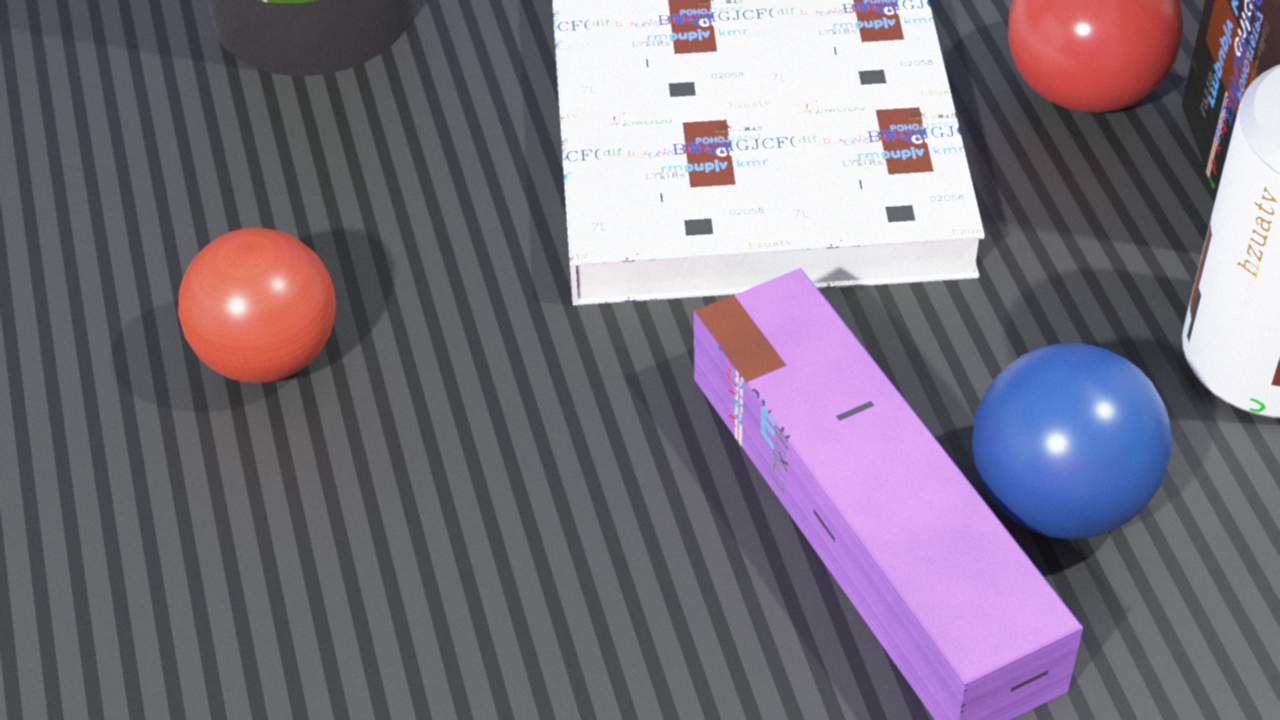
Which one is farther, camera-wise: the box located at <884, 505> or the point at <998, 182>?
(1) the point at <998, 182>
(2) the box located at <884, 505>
1
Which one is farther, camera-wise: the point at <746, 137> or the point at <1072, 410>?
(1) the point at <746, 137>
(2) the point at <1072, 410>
1
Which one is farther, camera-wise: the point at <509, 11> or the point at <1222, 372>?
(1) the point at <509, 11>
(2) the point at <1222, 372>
1
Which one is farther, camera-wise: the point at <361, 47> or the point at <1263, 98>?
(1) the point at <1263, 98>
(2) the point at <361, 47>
2
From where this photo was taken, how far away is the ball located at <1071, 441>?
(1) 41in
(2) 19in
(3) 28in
3
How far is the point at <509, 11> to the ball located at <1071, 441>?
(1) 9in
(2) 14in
2
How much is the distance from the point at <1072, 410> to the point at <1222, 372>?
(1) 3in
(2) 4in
2
